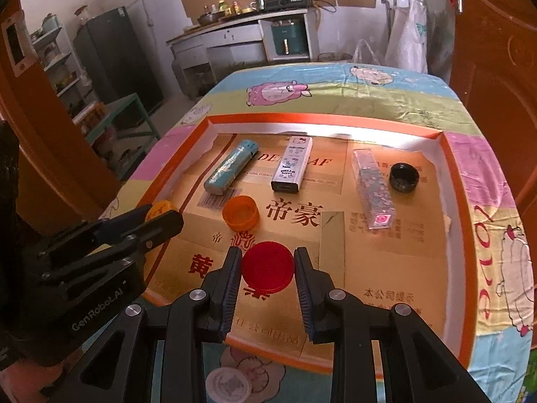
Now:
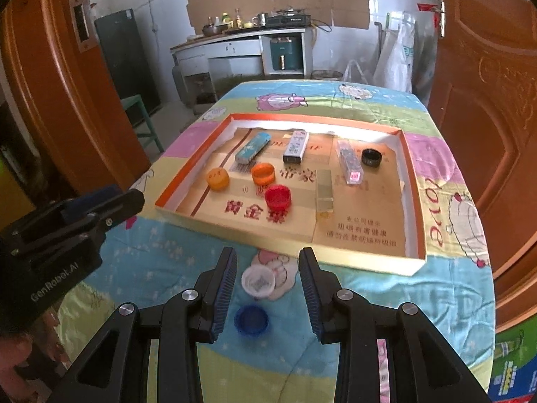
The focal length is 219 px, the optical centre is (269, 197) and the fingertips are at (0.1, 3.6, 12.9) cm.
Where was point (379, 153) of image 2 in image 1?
[414, 170]
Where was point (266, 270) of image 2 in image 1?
[240, 372]
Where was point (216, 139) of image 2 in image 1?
[187, 154]
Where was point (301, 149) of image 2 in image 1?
[300, 168]
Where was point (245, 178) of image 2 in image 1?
[218, 218]
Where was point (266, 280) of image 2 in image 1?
[241, 381]
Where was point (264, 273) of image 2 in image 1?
[238, 373]
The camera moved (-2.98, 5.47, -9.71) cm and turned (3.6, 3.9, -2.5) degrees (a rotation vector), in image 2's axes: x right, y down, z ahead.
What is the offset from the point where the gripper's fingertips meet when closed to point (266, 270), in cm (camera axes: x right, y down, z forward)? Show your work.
In image 1: (240, 372)
Lens distortion: too large to triangulate
Depth ≈ 19.4 cm
Right of the camera ≈ -0.3 cm
Down from the camera ≈ 6.8 cm
From the fingertips = (right, down, depth) - fingertips = (-0.3, 6.8, 19.4) - (0.1, 3.6, 12.9) = (-0.4, 3.2, 6.5) cm
Between the fingers? no
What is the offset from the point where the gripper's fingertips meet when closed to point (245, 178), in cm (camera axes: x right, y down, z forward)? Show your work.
In image 1: (218, 218)
Lens distortion: small
Without the rotation = (218, 218) rotated by (-3.6, -3.9, 2.5) degrees = (200, 230)
Parallax in y = 230 - 178 = 52 px
Pixels from centre = 230 - 197 = 33 px
Depth = (focal length · move down - pixels from centre · move ahead) / parallax = (219 · 5.47 - 33 · (-9.71)) / 52 = (1197.93 - (-320.43)) / 52 = 1518.36 / 52 = 29.2 cm
Right of the camera = (x - centre x) · depth / focal length = (245 - 269) · 29.2 / 219 = -3.2 cm
Down from the camera = (y - centre y) · depth / focal length = (178 - 197) · 29.2 / 219 = -2.5 cm
From the fingertips = (right, down, depth) - fingertips = (-3.2, -2.5, 29.2) - (0.1, 3.6, 12.9) = (-3.3, -6.1, 16.3) cm
Between the fingers? no
